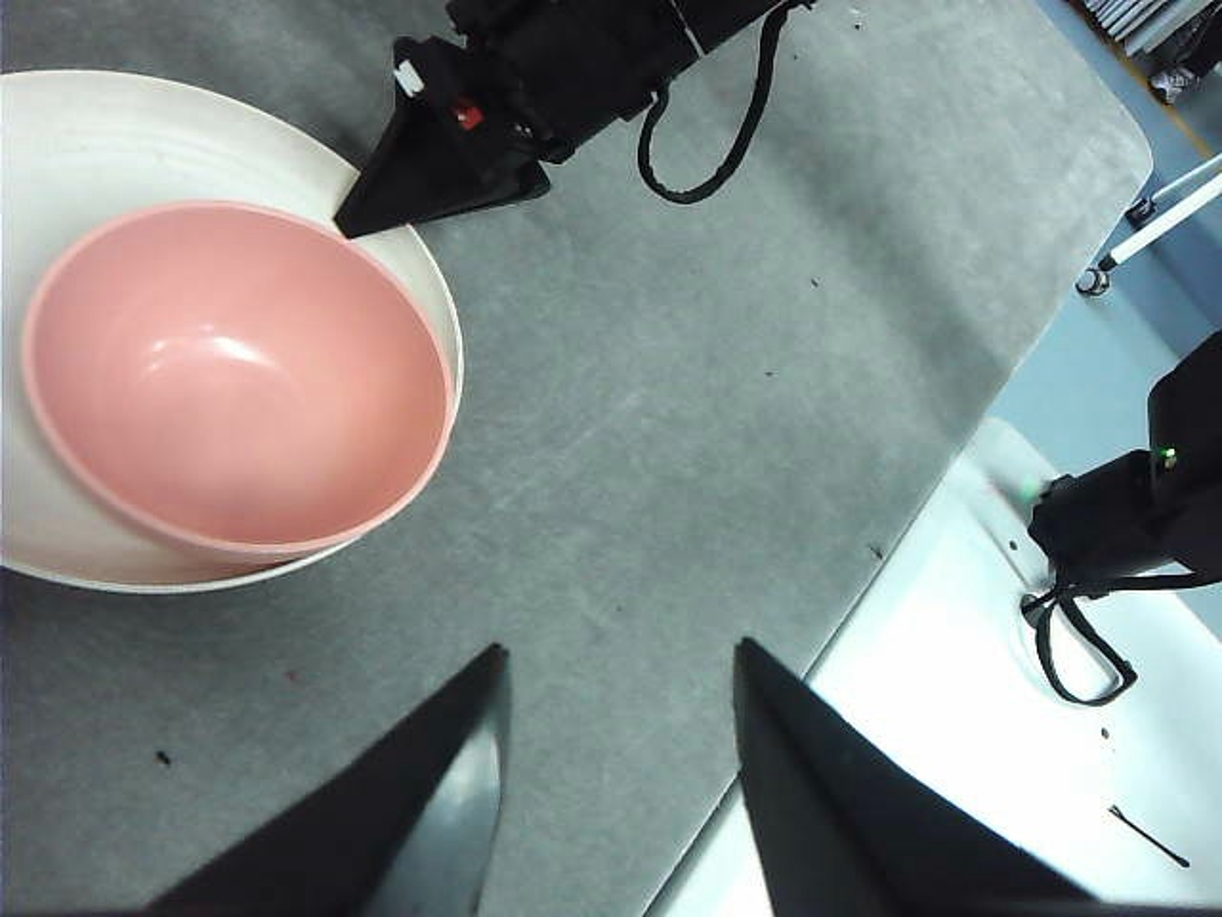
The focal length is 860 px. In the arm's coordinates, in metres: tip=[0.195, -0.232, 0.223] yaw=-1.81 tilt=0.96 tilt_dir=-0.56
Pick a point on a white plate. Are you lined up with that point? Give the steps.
White plate: pixel (115, 125)
Spot straight below the gripper: (374, 843)
Gap right in the picture: about -0.129 m
Gap up in the picture: about 0.216 m
Picture right, in the arm's axes = (cos(yaw), sin(yaw)) = (cos(-1.81), sin(-1.81)) = (-0.237, -0.972)
Picture up, in the arm's axes = (-sin(yaw), cos(yaw)) = (0.972, -0.237)
Move = gap right * picture right + gap up * picture up = -0.129 * (-0.237, -0.972) + 0.216 * (0.972, -0.237) = (0.241, 0.074) m
Goal = tip + move = (0.195, -0.232) + (0.241, 0.074) = (0.436, -0.158) m
Distance to move = sqrt(0.241^2 + 0.074^2) = 0.252 m
Lined up (within 0.02 m)? 0.252 >= 0.02, so no
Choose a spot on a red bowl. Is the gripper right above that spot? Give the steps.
Red bowl: pixel (231, 383)
Spot straight below the gripper: (374, 843)
Gap right in the picture: about -0.075 m
Gap up in the picture: about 0.148 m
Picture right, in the arm's axes = (cos(yaw), sin(yaw)) = (cos(-1.81), sin(-1.81)) = (-0.237, -0.972)
Picture up, in the arm's axes = (-sin(yaw), cos(yaw)) = (0.972, -0.237)
Move = gap right * picture right + gap up * picture up = -0.075 * (-0.237, -0.972) + 0.148 * (0.972, -0.237) = (0.162, 0.038) m
Goal = tip + move = (0.195, -0.232) + (0.162, 0.038) = (0.357, -0.194) m
Distance to move = sqrt(0.162^2 + 0.038^2) = 0.166 m
Lined up (within 0.02 m)? 0.166 >= 0.02, so no
